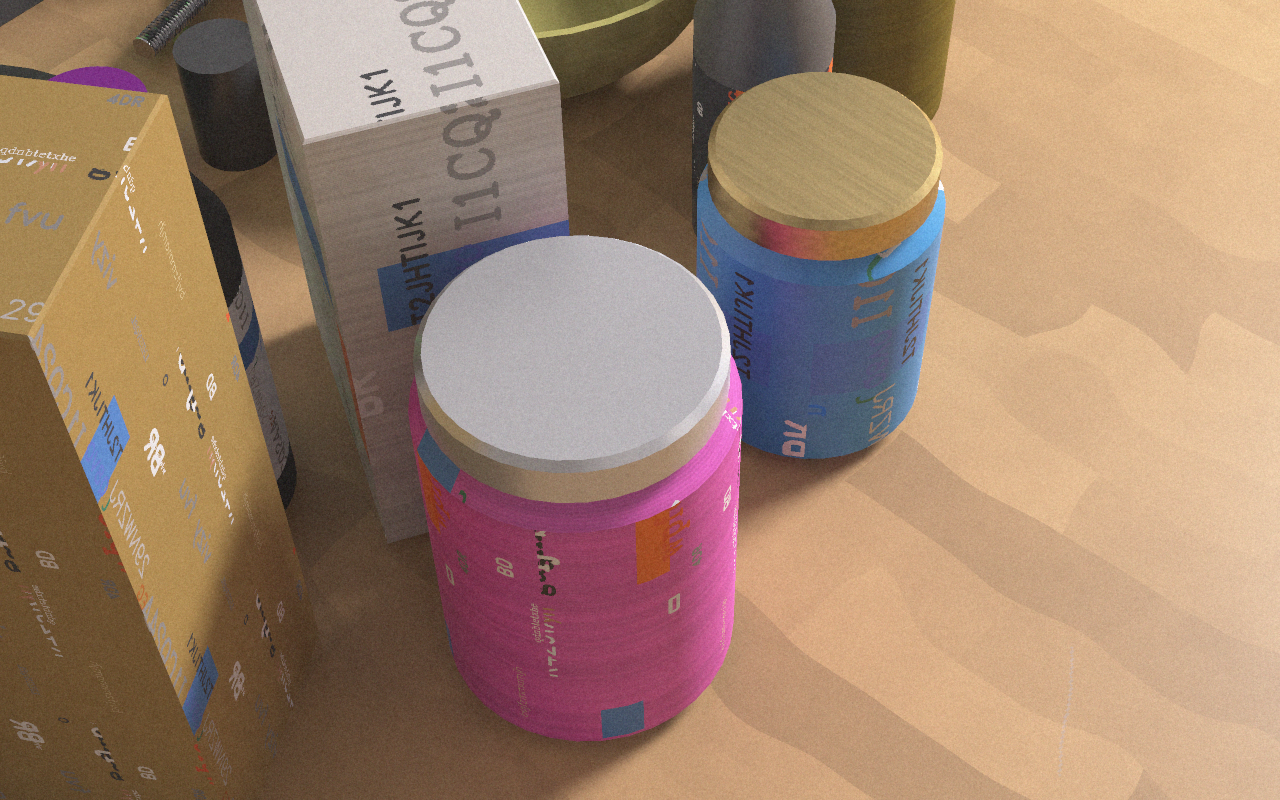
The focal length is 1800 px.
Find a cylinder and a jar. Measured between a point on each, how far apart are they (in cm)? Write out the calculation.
Cylinder: pixel (224, 95), depth ≈ 60.8 cm
Jar: pixel (822, 256), depth ≈ 47.8 cm
Gap across the image ≈ 20.0 cm
Depth gap = 60.8 - 47.8 = 13.0 cm
Total distance = sqrt(gap across the image^2 + depth gap^2) = sqrt(20.0^2 + 13.0^2) = 23.9 cm
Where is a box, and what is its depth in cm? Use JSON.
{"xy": [404, 183], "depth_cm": 42.8}
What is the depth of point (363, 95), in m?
0.419
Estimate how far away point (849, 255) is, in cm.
47.8
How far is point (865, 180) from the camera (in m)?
0.480
